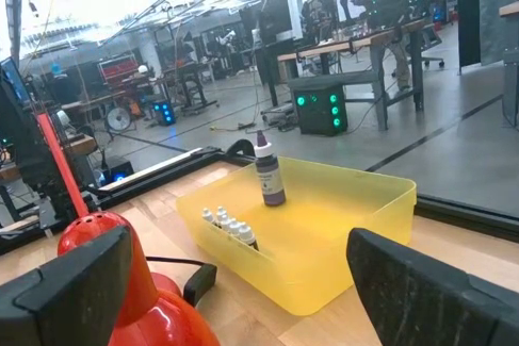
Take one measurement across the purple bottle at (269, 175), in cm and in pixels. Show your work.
Actual size ≈ 12.1 cm
Endpoints: (259, 130), (276, 206)
Size in the image = √((276 - 259)² + (206 - 130)²) = 78 px
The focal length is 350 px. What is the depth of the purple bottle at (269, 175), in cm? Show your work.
Depth = focal length × actual size / size in the image = 350 × 12.1 / 78 = 54.3 cm
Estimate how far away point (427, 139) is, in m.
2.636
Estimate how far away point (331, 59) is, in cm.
351.2
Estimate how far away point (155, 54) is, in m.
4.243
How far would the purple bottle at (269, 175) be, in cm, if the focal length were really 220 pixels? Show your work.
Depth = focal length × actual size / size in the image = 220 × 12.1 / 78 = 34.1 cm
